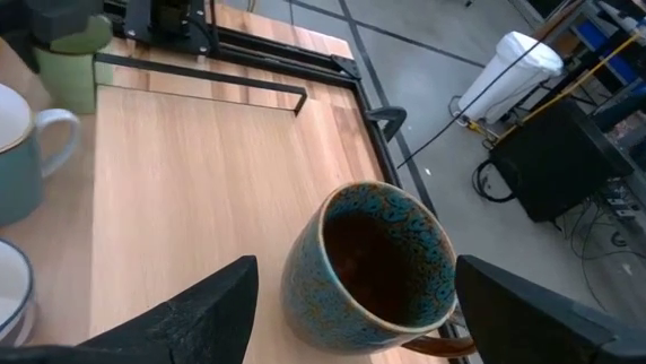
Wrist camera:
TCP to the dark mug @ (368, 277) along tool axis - 16.0 cm
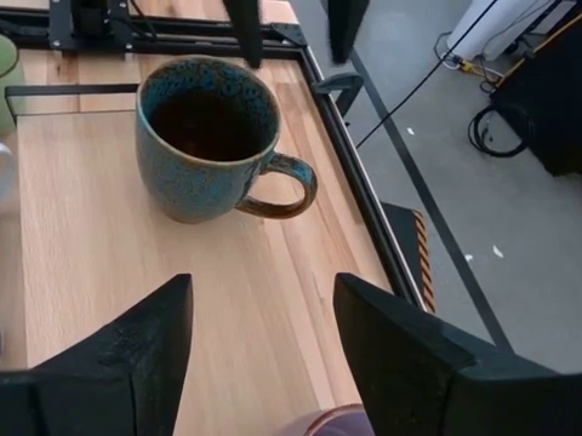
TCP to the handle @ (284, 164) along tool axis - 17.6 cm
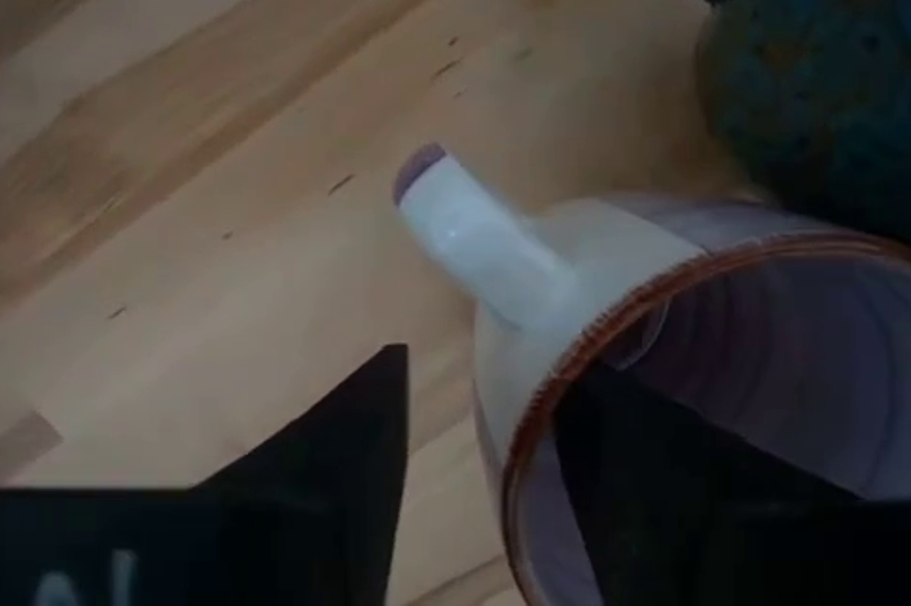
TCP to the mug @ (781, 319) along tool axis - 2.6 cm
